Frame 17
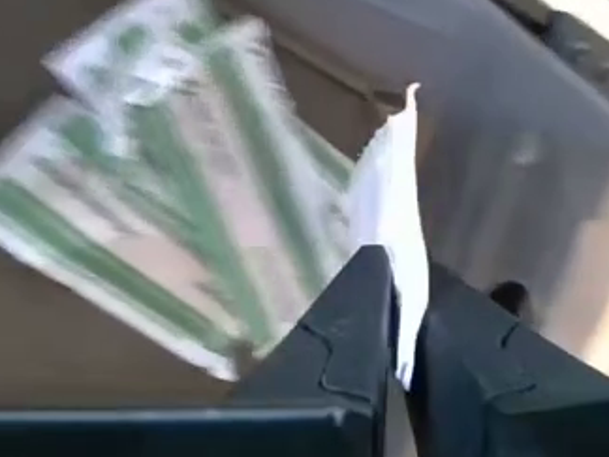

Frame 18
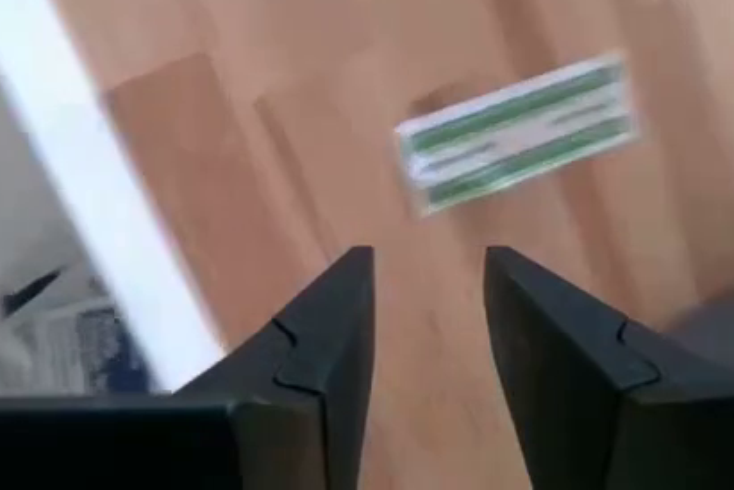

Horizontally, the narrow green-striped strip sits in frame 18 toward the right.
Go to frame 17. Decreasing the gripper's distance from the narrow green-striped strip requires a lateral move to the left.
